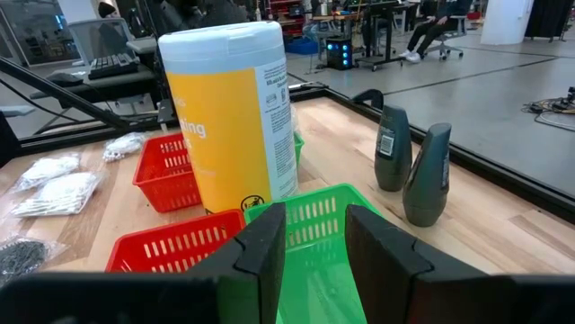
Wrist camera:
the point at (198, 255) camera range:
28 cm
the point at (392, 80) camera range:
420 cm
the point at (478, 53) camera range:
494 cm
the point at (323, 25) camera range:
463 cm
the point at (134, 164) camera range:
52 cm
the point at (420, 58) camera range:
490 cm
